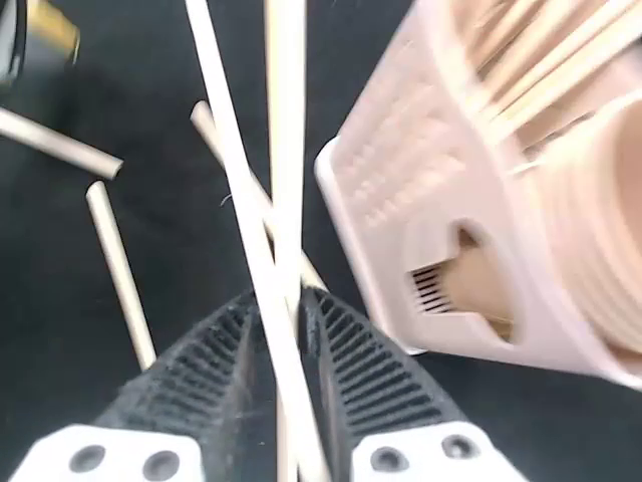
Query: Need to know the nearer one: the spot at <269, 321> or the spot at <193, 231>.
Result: spot at <269, 321>
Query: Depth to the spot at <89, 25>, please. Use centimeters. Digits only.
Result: 27.3
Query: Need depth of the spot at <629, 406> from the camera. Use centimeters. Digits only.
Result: 30.9
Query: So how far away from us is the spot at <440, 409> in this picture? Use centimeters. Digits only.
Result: 8.8
